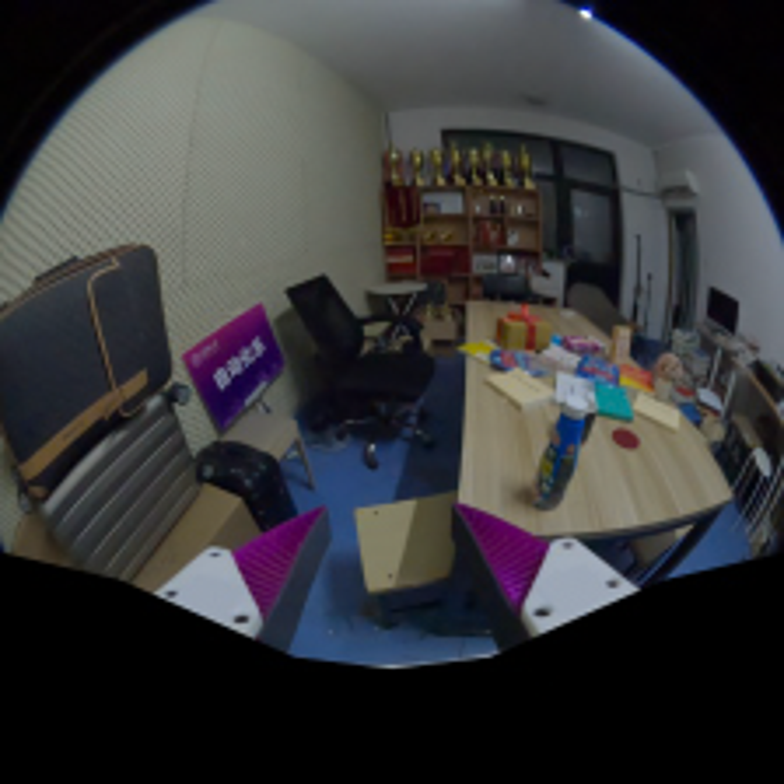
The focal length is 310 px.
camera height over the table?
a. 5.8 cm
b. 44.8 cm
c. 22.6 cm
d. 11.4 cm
b
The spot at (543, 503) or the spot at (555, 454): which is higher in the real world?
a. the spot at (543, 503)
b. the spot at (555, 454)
b
